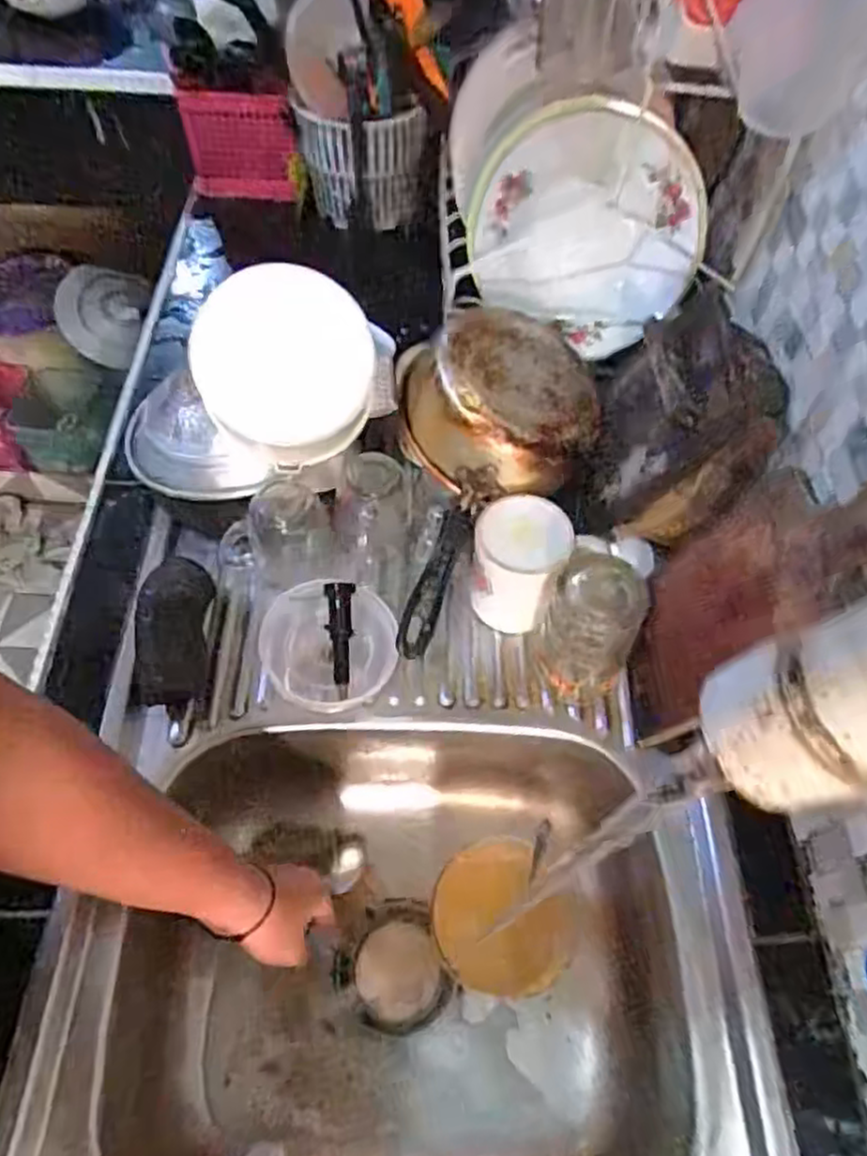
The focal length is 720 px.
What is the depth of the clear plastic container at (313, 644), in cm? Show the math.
Edge pixels: (257, 646), (397, 646)
Physical size ~ 11.9 cm
Apparent size = 397 - 257 = 140 px
Distance = focal length * physical size / apparent size = 720 * 11.9 / 140 = 61.2 cm
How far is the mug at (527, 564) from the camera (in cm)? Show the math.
Edge pixels: (521, 495), (521, 635)
Physical size ~ 12.1 cm
Apparent size = 635 - 495 = 140 px
Distance = focal length * physical size / apparent size = 720 * 12.1 / 140 = 62.2 cm
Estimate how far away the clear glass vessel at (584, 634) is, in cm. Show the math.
Edge pixels: (617, 556), (559, 697)
Physical size ~ 12.4 cm
Apparent size = sqrt((617 - 559)**2 + (697 - 556)**2) = 152 px
Distance = focal length * physical size / apparent size = 720 * 12.4 / 152 = 58.7 cm
